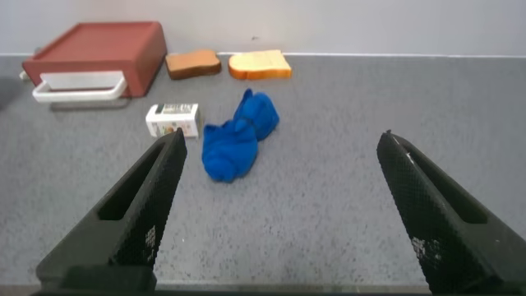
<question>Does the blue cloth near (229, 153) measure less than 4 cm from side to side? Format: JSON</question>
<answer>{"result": false}</answer>
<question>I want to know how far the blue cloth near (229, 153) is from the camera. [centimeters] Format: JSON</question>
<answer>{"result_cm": 34.6}</answer>
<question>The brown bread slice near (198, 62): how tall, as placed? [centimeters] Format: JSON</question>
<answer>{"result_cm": 2.5}</answer>
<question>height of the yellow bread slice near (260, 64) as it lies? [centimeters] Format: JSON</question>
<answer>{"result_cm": 2.0}</answer>
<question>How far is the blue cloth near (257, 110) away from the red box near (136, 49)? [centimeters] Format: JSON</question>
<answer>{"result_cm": 29.2}</answer>
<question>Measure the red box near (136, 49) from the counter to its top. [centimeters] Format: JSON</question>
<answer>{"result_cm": 8.1}</answer>
